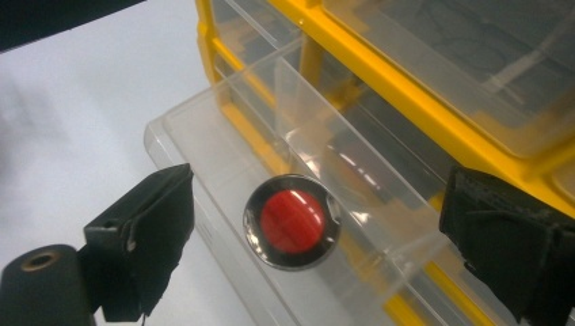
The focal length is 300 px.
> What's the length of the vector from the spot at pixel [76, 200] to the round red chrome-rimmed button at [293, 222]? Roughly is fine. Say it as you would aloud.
Two hundred sixty-nine millimetres.
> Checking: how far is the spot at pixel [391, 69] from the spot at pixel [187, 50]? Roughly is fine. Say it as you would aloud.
Three hundred eighty-one millimetres.
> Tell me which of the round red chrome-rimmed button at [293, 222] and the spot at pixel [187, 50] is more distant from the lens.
The spot at pixel [187, 50].
